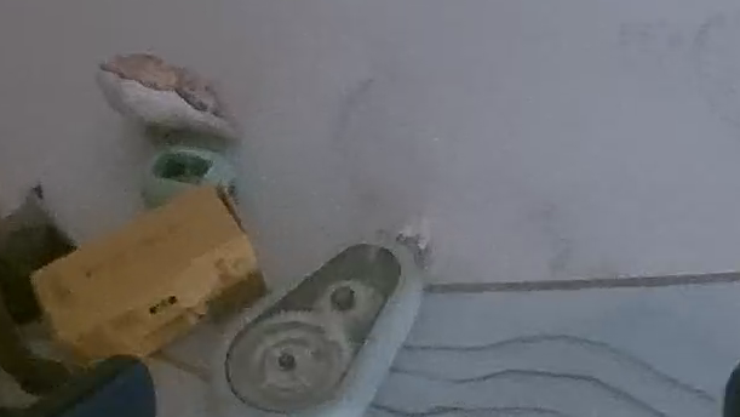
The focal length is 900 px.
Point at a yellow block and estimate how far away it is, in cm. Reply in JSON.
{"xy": [144, 284], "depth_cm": 26.0}
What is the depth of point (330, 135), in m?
0.35
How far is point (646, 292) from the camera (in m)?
0.28
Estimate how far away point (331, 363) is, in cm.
25.4
